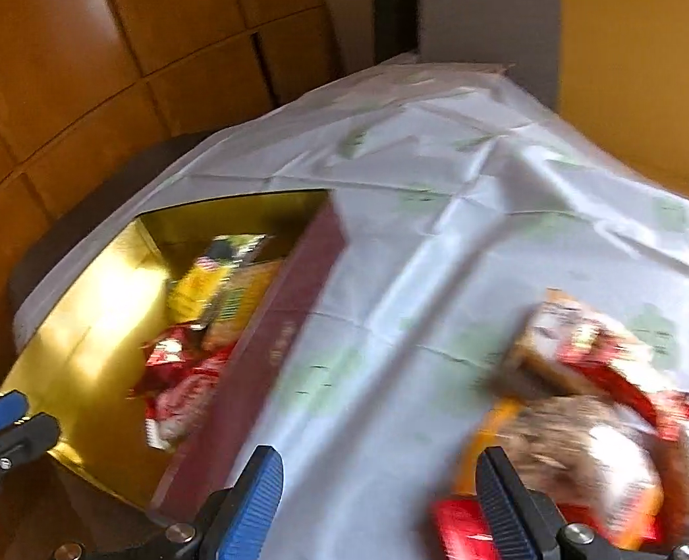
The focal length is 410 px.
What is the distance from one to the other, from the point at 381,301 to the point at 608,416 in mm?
175

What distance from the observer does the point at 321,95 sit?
765 mm

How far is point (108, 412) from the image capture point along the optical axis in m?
0.287

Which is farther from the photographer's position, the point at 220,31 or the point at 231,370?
the point at 220,31

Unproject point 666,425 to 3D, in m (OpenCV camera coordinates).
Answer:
(0.168, 0.070, 0.151)

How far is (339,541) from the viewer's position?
0.174m

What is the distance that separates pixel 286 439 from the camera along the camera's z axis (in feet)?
0.758

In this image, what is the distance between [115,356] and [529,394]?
351 millimetres

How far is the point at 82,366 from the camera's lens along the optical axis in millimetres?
341

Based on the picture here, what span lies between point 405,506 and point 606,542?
14.4cm

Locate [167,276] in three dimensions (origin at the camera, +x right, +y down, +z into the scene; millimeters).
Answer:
(-190, -9, 405)

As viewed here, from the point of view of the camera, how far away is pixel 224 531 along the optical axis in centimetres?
6.9

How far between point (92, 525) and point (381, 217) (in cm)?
35.5

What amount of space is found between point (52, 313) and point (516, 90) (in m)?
0.835

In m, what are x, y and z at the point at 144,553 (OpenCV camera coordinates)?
(-0.041, 0.051, 0.059)

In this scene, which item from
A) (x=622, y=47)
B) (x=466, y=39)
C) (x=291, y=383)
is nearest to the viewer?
(x=291, y=383)

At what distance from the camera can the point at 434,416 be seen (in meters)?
0.217

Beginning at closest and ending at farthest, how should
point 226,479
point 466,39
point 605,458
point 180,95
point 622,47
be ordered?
1. point 605,458
2. point 226,479
3. point 622,47
4. point 466,39
5. point 180,95

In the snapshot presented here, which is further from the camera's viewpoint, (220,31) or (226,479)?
(220,31)

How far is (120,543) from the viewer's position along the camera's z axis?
7.75 inches

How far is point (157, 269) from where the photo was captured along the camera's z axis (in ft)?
1.398

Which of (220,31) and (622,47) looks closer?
(622,47)

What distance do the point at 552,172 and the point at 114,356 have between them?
0.465 metres
